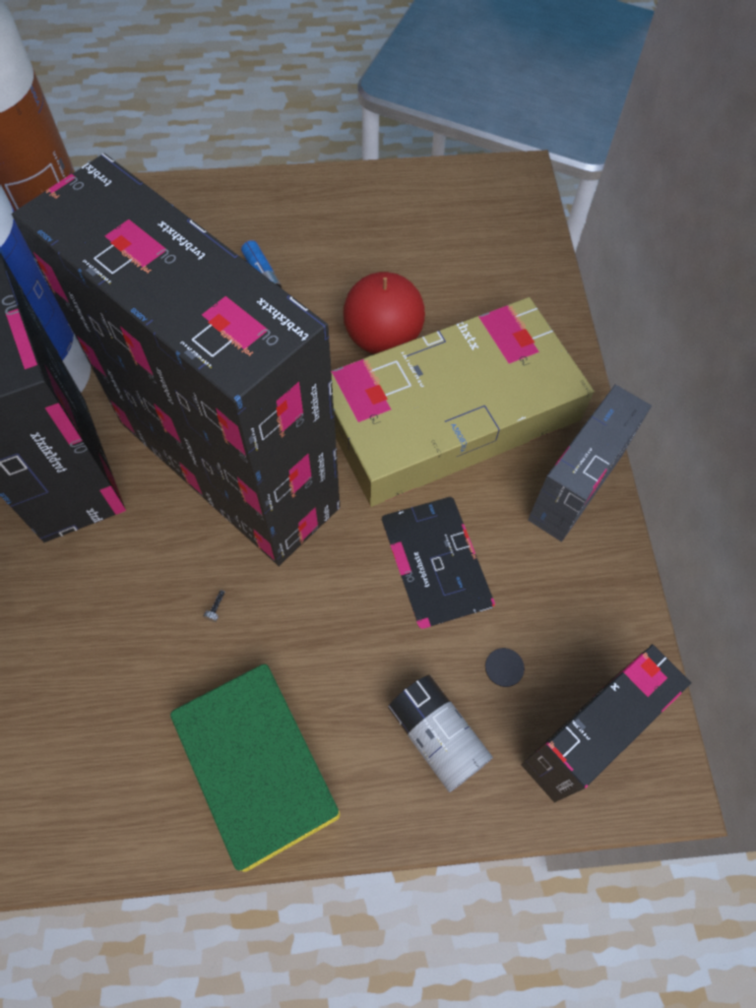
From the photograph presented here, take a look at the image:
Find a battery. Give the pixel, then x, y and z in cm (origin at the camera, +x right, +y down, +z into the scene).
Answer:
[259, 261], at (-9.5, -19.4, 64.2)

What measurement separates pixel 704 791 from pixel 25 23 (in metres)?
2.396

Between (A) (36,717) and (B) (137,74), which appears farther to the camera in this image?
(B) (137,74)

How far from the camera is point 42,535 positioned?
539 mm

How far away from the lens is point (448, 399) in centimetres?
55.7

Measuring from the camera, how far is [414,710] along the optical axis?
0.473m

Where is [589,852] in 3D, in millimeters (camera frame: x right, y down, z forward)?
(261, 431, 990)

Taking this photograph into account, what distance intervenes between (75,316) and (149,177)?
298mm

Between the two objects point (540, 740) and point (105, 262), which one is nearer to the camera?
point (105, 262)

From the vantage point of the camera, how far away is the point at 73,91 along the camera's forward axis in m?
1.961

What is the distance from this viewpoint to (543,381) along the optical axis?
1.853ft

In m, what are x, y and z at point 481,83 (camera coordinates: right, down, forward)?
(0.170, -0.687, 1.310)

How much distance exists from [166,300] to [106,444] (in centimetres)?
22.8

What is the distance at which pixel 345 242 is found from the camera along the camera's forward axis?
67.1 cm

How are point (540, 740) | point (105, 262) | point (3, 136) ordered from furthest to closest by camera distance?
1. point (3, 136)
2. point (540, 740)
3. point (105, 262)

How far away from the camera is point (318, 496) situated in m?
0.516

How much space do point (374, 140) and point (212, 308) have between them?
1.126 metres

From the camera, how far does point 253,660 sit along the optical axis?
0.516 meters
